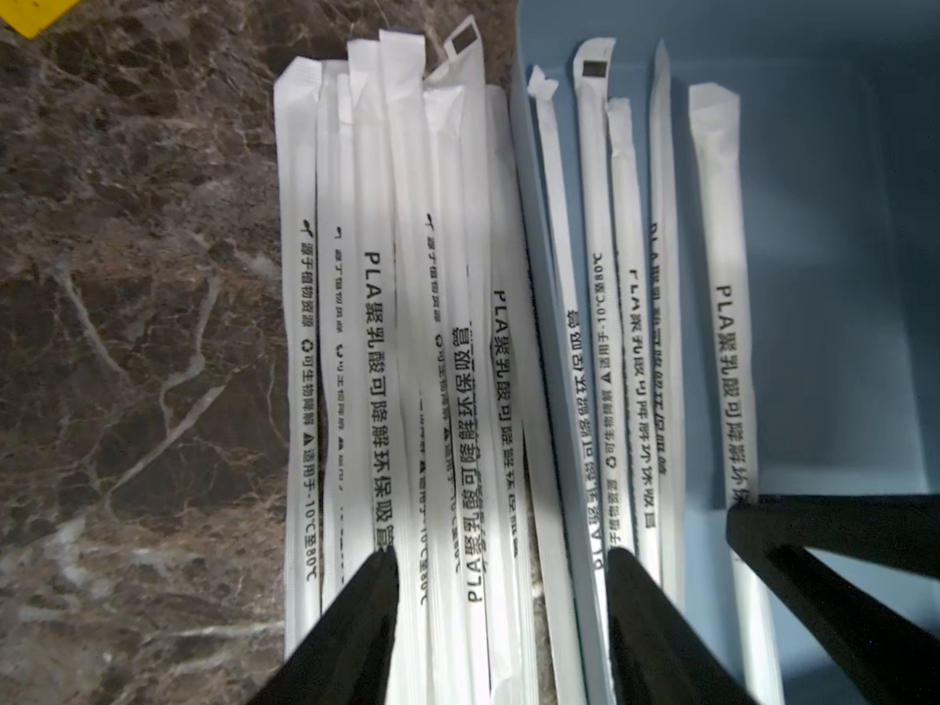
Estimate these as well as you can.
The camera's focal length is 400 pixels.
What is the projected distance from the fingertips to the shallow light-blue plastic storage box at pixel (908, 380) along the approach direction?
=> 8.1 cm.
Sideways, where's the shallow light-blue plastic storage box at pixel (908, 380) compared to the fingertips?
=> 17.8 cm to the right.
